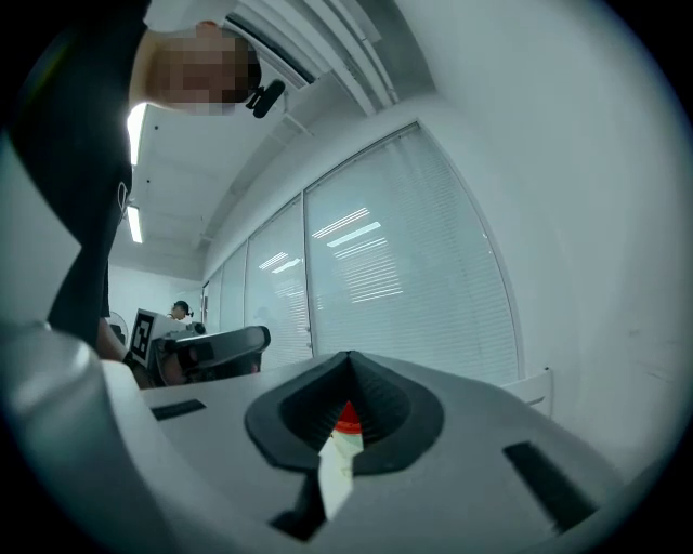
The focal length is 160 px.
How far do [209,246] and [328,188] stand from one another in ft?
14.795

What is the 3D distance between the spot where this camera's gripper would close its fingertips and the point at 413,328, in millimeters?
702

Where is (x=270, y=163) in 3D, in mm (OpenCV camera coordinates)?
(-1198, -1684, 2140)

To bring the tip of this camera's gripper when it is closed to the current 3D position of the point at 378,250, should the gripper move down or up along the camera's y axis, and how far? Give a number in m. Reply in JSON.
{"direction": "up", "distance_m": 0.168}

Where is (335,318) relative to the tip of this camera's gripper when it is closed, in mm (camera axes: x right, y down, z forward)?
(-63, 235, 858)

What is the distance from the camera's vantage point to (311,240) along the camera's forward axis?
122.3 cm

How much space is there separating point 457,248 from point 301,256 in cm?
103.4

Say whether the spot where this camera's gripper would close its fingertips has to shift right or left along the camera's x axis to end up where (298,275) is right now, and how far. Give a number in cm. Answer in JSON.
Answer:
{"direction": "left", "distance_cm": 36.5}

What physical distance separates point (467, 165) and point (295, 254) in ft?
4.251

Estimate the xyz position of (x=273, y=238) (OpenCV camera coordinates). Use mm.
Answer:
(-756, -339, 1579)

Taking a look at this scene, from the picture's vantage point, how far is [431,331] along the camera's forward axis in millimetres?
649

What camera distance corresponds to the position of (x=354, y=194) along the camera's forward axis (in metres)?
1.053

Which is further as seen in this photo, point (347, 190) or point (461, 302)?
point (347, 190)

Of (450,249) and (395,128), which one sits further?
(395,128)

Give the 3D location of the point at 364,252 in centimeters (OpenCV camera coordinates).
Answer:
(10.2, -10.8, 92.9)

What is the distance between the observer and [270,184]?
1.904 metres

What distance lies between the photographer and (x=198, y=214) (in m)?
2.591

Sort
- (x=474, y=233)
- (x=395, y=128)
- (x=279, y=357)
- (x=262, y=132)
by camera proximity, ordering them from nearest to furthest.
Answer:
(x=474, y=233)
(x=395, y=128)
(x=279, y=357)
(x=262, y=132)

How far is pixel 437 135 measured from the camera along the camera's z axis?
730 mm

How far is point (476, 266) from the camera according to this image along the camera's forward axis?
1.909 ft

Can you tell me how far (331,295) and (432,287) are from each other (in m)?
0.587

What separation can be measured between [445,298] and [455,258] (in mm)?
183

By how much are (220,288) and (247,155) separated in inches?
89.17

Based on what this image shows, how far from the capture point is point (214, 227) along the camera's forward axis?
3.195 meters

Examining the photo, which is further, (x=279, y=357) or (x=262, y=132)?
(x=262, y=132)

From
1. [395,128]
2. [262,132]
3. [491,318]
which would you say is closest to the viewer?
[491,318]

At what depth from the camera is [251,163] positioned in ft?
6.822
